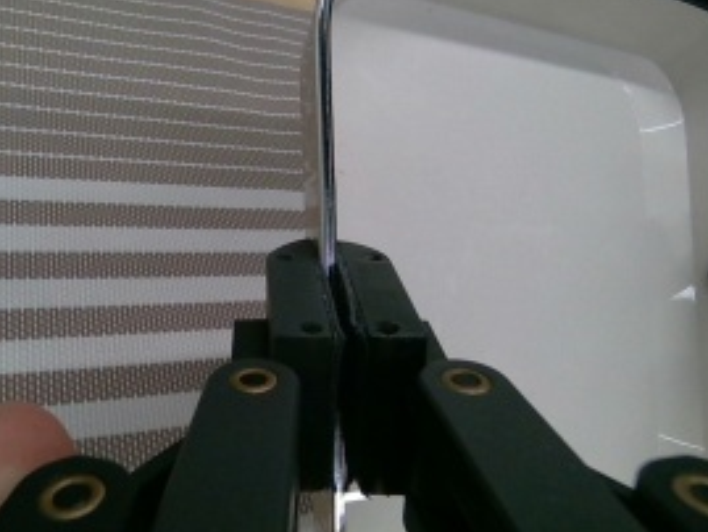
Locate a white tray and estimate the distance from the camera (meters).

x=535, y=206, 0.178 m

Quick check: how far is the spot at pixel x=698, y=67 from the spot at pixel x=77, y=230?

The estimated distance from the spot at pixel x=77, y=230 to the spot at pixel x=698, y=67 is 0.222 m.

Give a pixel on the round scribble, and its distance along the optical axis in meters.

I can't tell, because I don't see any round scribble.

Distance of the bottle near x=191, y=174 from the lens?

I can't see the bottle here.

